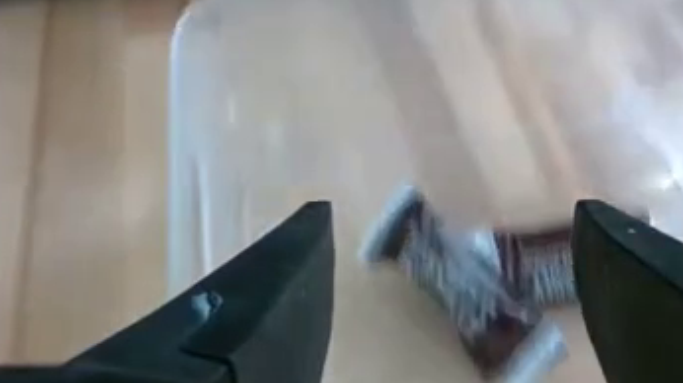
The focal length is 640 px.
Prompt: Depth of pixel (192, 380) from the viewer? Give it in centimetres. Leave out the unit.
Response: 5.2

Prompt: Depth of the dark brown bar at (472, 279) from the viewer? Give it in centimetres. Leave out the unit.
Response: 20.6

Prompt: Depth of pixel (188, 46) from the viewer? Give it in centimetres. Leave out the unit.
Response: 28.5

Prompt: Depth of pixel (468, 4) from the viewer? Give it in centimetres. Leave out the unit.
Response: 30.4

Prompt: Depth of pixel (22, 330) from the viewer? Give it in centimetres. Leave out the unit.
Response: 21.6

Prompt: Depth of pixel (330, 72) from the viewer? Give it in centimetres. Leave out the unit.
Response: 27.7

